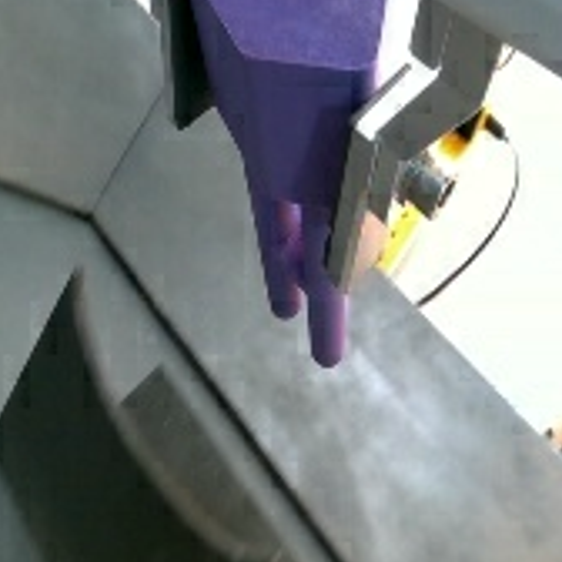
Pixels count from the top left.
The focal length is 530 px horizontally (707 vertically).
- Need to know if the spot at (35, 185) is further from the camera than the spot at (128, 108). Format: JSON
- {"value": false}
- Now determine: the spot at (480, 423) or the spot at (185, 439), which is farther from the camera? Format: JSON
- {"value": "spot at (480, 423)"}
- Determine whether the spot at (332, 523) is positioned at a distance of less than 79 centimetres from the camera. Format: JSON
- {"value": true}
- Looking at this photo, what's the depth of the spot at (386, 383) (cm)? Format: JSON
- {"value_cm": 46.6}
- what is distance of the spot at (286, 108) to the camera
(in cm) Format: JSON
- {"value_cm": 12.8}
- What is the true 3D distance from the spot at (128, 108) to the spot at (35, 185) (cm)? Format: JSON
- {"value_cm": 15.1}
